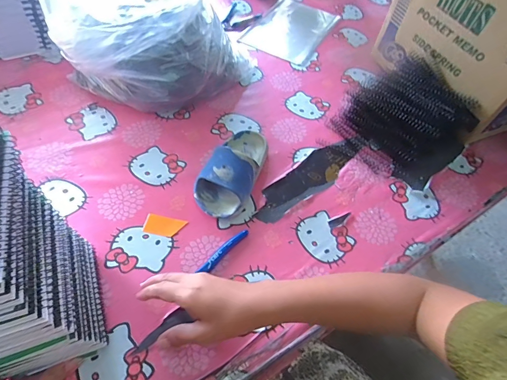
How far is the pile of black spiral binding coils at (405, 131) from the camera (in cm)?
58.2
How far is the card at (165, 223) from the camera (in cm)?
47.4
